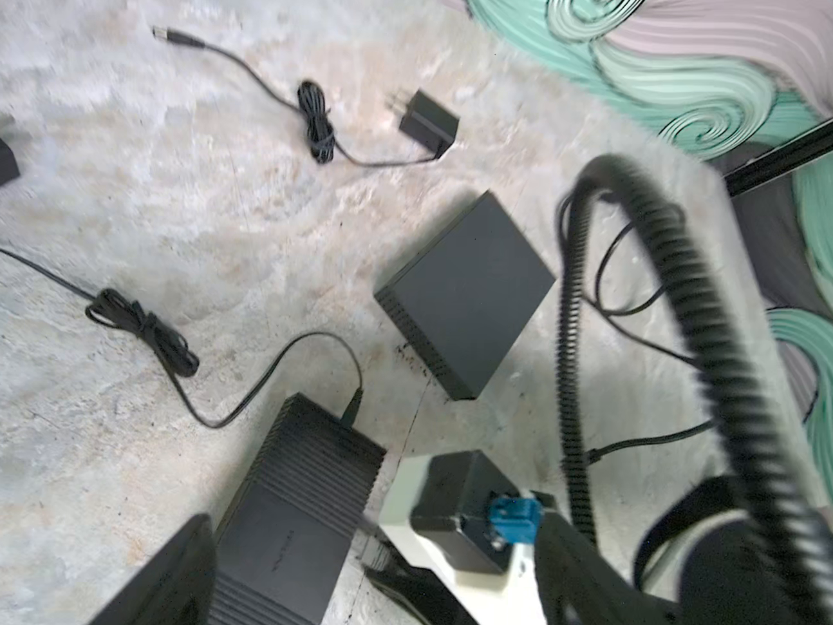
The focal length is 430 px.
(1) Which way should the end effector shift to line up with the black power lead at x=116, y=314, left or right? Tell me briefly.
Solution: Going by the photo, left.
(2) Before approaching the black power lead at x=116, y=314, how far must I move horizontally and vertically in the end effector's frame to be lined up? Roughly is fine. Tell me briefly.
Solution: You'd move 14 centimetres left and 4 centimetres down.
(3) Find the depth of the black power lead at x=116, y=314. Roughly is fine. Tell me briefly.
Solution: Its depth is about 24 centimetres.
